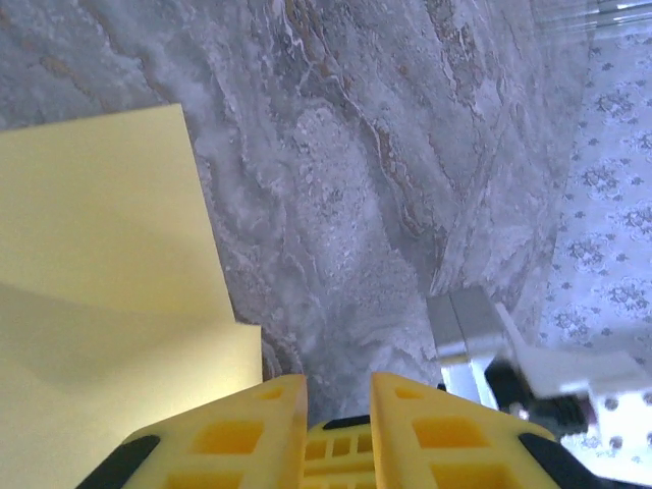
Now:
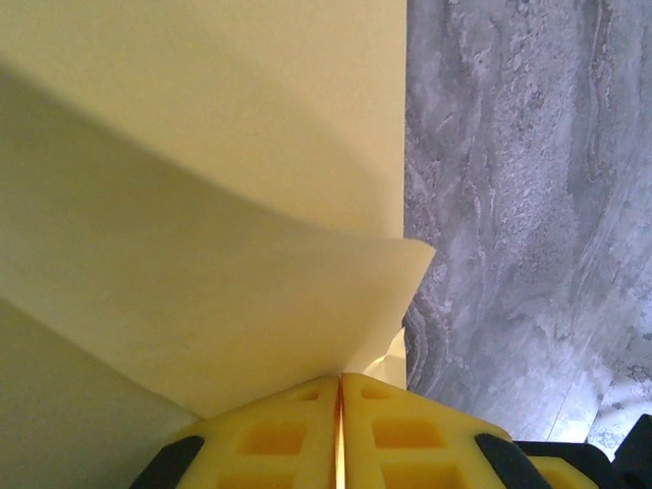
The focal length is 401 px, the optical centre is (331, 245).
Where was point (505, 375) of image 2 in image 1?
hidden
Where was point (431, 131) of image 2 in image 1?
[246, 229]
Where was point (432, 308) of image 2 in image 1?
[277, 338]
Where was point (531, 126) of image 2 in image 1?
[336, 212]
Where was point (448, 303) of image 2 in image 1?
[292, 334]
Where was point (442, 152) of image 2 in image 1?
[259, 239]
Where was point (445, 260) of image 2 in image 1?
[280, 305]
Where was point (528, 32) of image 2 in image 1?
[313, 161]
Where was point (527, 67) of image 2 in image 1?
[319, 180]
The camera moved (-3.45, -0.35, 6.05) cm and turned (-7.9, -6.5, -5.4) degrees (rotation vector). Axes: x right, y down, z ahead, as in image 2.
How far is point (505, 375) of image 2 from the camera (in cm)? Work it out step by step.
Match in image 1: hidden, so can't triangulate
Depth by eye ≈ 18.6 cm
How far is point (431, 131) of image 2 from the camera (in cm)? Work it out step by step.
Match in image 1: (246, 229)
Lens distortion: small
With the camera's turn undone = (246, 229) rotated by (7.9, 6.5, 5.4) degrees = (296, 168)
Disparity in x = 296 - 431 = -135 px
Pixels from centre = 296 - 331 = -35 px
Depth = (focal length · move right - pixels from centre · move ahead) / disparity = (401 · (-3.45) - (-35) · 6.05) / (-135) = (-1383.45 - (-211.75)) / (-135) = -1171.7 / (-135) = 8.7 cm
